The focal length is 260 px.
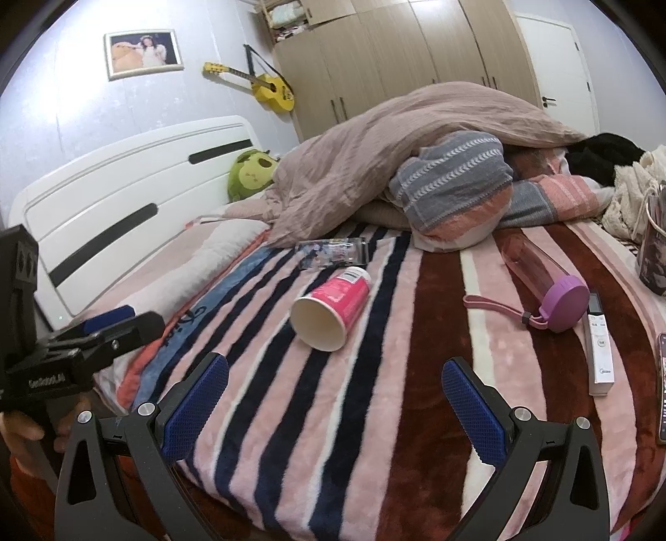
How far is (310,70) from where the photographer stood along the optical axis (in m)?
1.641

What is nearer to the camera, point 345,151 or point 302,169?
point 345,151

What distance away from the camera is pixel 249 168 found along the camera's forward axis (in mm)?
1182

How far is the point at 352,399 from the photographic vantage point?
262 mm

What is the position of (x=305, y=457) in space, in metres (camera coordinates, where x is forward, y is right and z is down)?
(0.217, -0.028, 0.177)

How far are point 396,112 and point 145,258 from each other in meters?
0.987

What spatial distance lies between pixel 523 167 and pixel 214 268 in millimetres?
927

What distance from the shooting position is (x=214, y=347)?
401 millimetres

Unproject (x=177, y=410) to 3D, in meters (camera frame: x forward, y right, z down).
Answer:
(0.067, -0.052, 0.043)

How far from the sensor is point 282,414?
27.0cm

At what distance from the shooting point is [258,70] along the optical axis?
4.709 feet

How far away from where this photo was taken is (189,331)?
45.7 centimetres

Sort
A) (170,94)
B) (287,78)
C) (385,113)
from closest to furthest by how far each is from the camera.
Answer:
1. (385,113)
2. (170,94)
3. (287,78)

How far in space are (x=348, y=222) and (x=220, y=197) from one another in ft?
2.497

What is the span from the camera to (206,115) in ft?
3.764

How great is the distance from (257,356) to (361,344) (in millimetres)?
154

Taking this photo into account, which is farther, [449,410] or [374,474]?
[449,410]
